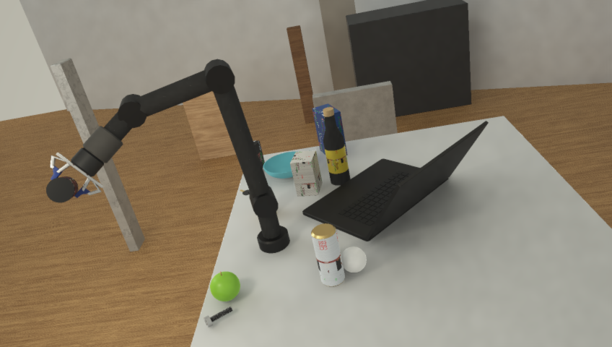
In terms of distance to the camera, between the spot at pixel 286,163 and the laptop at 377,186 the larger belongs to the spot at pixel 286,163.
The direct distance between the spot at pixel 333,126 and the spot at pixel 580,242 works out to 0.67 meters.
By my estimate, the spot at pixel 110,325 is 2.23 meters from the camera.
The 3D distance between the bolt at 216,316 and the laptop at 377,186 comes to 0.59 meters.
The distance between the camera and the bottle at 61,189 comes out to 0.97 meters.
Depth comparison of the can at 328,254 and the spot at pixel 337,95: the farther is the spot at pixel 337,95.
